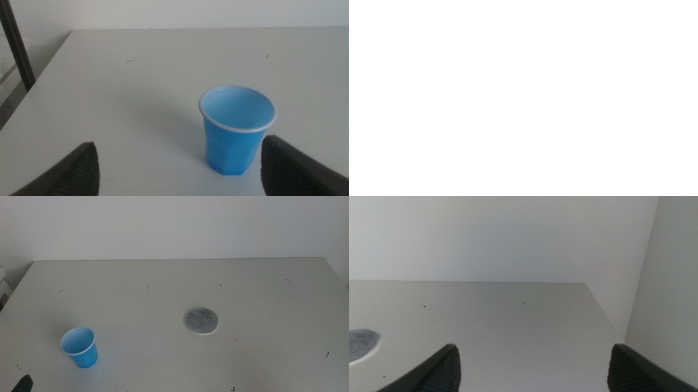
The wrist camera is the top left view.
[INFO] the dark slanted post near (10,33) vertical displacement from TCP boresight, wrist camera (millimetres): up by 7
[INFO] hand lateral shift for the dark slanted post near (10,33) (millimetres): left by 246
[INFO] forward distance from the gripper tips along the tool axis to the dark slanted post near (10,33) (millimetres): 305
